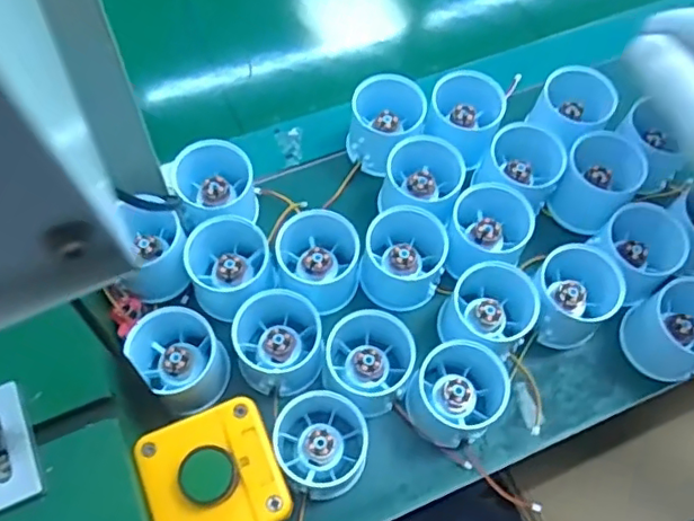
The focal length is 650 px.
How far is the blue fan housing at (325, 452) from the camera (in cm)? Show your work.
Endpoints: (320, 389), (320, 501)
Physical span ≈ 6.5 cm
Apparent span = 501 - 389 = 112 px
Distance = focal length * physical span / apparent span = 650 * 6.5 / 112 = 37.7 cm
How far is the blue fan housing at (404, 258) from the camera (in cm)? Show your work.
Endpoints: (404, 205), (404, 312)
Physical span ≈ 7.0 cm
Apparent span = 312 - 205 = 107 px
Distance = focal length * physical span / apparent span = 650 * 7.0 / 107 = 42.5 cm
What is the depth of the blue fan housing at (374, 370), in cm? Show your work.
Endpoints: (369, 309), (369, 418)
Physical span ≈ 6.8 cm
Apparent span = 418 - 309 = 109 px
Distance = focal length * physical span / apparent span = 650 * 6.8 / 109 = 40.6 cm
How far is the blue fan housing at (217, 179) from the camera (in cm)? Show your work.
Endpoints: (204, 139), (216, 216)
Physical span ≈ 5.2 cm
Apparent span = sqrt((216 - 204)^2 + (216 - 139)^2) = 78 px
Distance = focal length * physical span / apparent span = 650 * 5.2 / 78 = 43.3 cm
